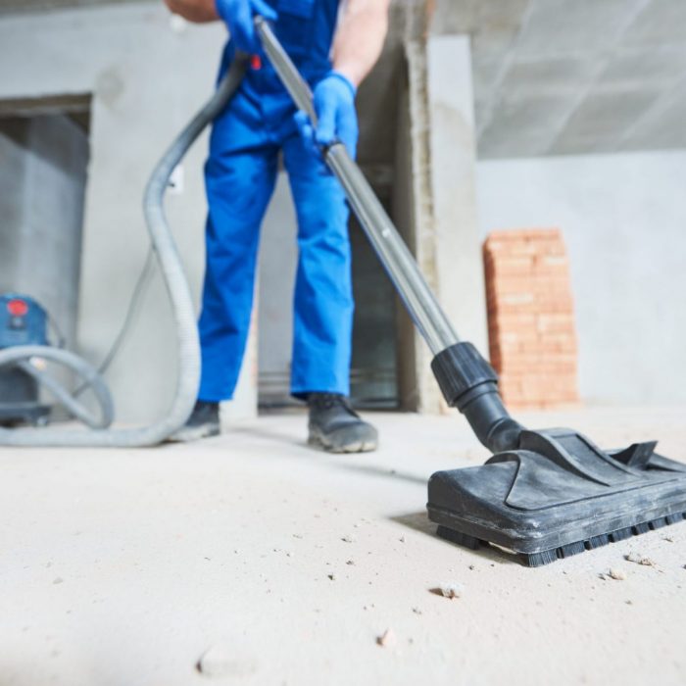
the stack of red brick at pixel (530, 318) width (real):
0.5 meters
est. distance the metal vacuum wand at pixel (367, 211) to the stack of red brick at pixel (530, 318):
2.6 meters
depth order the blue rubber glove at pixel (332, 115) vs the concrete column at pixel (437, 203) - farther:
the concrete column
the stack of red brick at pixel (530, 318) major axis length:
1.1 meters
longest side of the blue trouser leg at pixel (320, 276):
0.7 meters
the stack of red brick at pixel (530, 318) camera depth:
3.6 meters
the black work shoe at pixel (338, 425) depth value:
1.5 meters
